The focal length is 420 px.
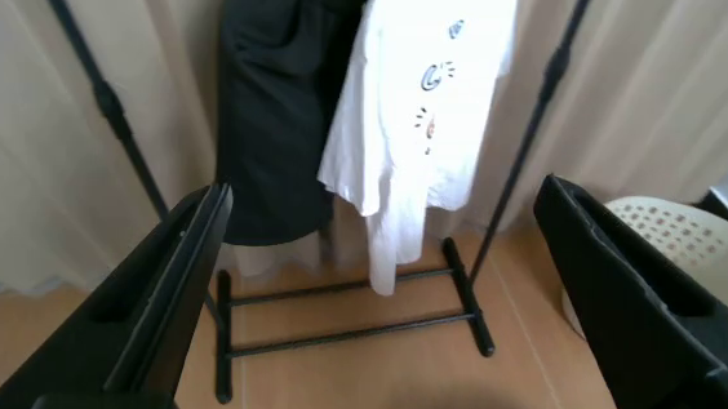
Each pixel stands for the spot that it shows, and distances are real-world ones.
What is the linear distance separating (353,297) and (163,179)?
0.674m

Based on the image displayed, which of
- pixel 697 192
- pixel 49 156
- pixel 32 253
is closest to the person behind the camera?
pixel 49 156

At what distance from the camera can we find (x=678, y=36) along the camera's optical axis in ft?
3.057

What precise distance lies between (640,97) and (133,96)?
118.2 cm

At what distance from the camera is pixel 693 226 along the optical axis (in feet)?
3.948

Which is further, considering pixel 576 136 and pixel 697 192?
pixel 697 192

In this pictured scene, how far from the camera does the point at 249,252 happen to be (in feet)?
4.203

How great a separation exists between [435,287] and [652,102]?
788mm

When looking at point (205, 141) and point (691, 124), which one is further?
point (691, 124)

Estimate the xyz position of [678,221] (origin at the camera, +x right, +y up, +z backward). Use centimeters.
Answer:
(90.0, -4.8, -122.2)

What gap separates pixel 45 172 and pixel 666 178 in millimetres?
1824

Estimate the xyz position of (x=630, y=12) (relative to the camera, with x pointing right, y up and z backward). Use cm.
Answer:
(54.5, 39.5, -87.8)

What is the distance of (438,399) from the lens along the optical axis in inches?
45.14

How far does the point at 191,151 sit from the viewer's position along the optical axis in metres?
0.985

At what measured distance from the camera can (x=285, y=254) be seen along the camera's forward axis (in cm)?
136.1

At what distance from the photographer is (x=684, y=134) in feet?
4.063

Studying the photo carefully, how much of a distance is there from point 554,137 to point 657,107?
0.885 feet

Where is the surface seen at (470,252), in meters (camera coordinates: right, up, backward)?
(0.369, -0.167, -1.476)

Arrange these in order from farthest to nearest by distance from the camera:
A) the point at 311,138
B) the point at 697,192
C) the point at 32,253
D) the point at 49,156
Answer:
the point at 697,192 → the point at 32,253 → the point at 49,156 → the point at 311,138

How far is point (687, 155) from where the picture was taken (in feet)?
4.361

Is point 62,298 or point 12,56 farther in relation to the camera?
point 62,298

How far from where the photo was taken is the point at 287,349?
1235 mm

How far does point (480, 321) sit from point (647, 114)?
2.382 feet
